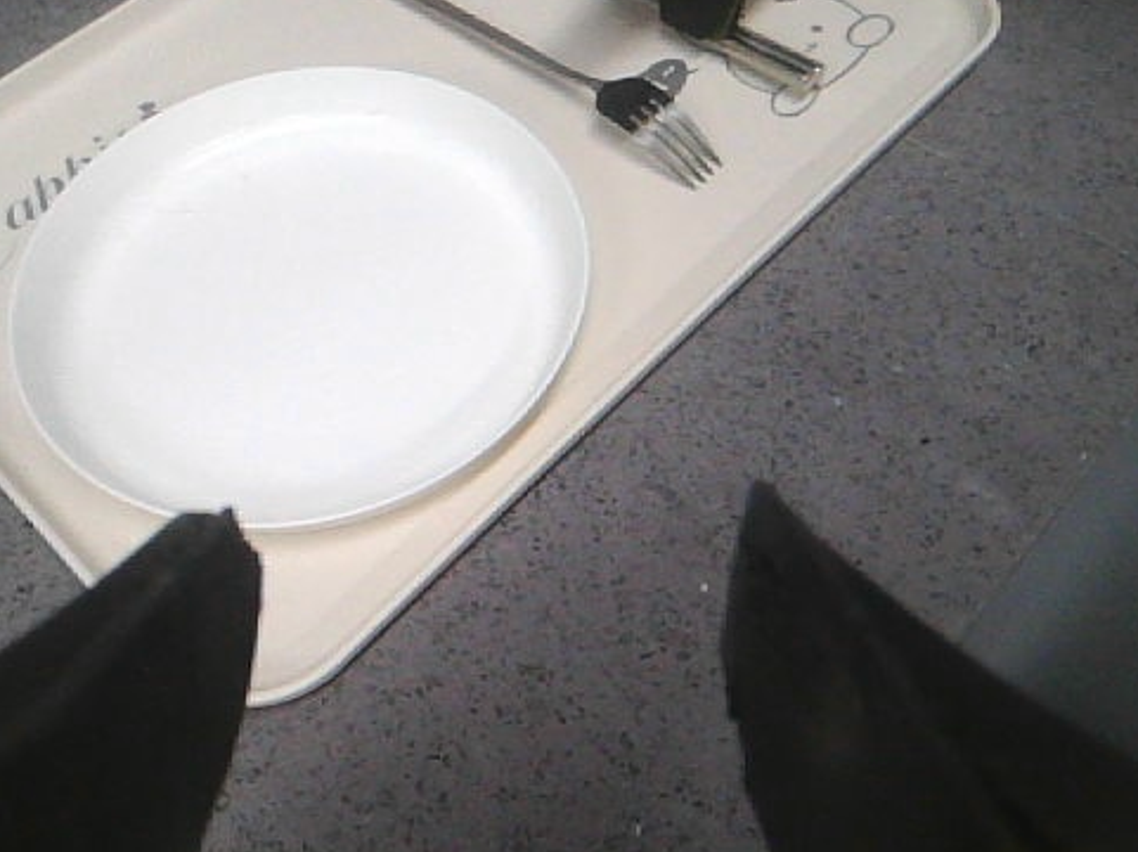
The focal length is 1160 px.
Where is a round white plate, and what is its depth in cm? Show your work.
Position in the image: (308, 287)
Opposite edges: (13, 298), (583, 298)
Size in the image = 583 - 13 = 570 px
True size: about 18.2 cm
Distance from the camera = focal length * true size / size in the image = 1160 * 18.2 / 570 = 37.0 cm
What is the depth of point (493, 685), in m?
0.309
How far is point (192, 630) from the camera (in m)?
0.102
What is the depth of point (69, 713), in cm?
8.0
